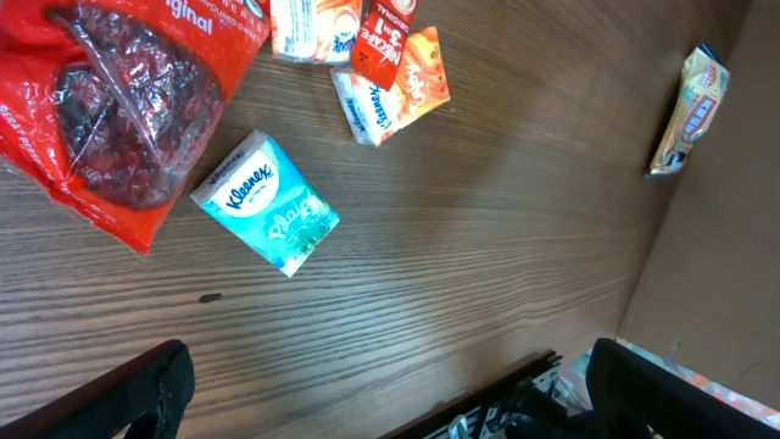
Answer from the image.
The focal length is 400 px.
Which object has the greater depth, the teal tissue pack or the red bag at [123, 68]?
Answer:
The teal tissue pack
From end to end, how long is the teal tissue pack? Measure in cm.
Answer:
Around 7.2 cm
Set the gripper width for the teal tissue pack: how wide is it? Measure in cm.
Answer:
Around 4.9 cm
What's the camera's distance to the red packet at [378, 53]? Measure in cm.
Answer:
Around 22.6 cm
